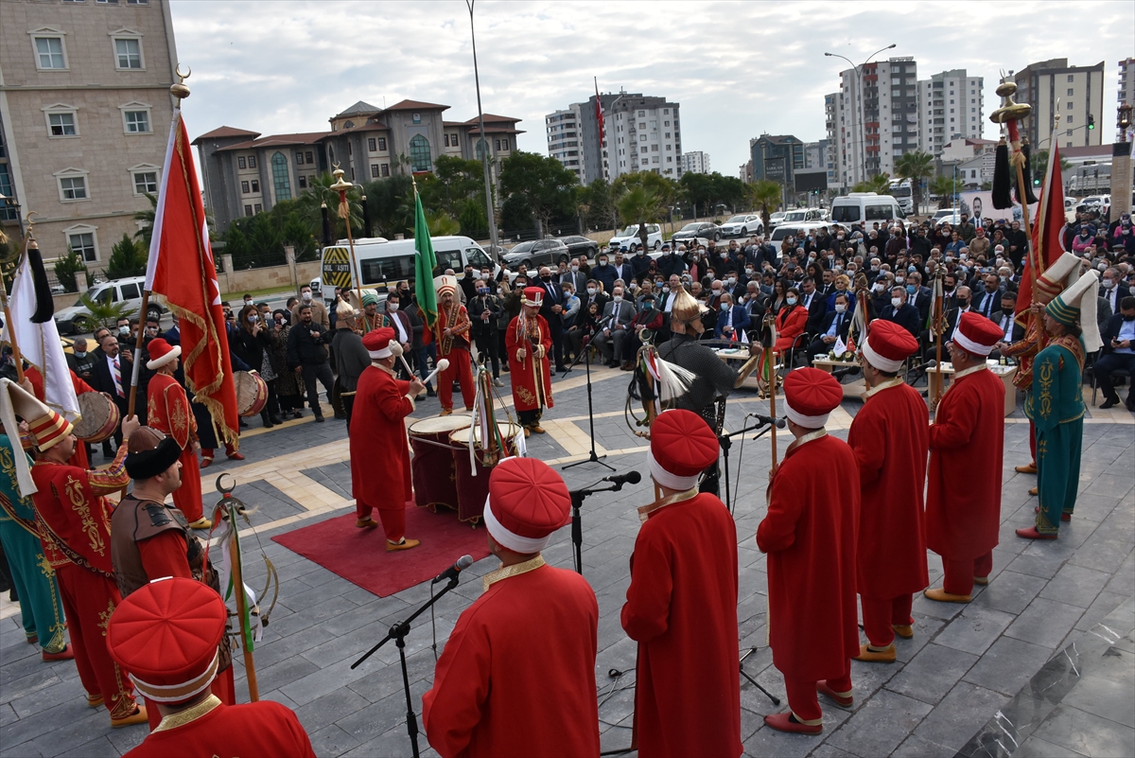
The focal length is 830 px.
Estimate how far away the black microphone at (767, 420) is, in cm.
549.6
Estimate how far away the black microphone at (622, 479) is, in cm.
444.5
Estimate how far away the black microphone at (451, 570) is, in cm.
353.9
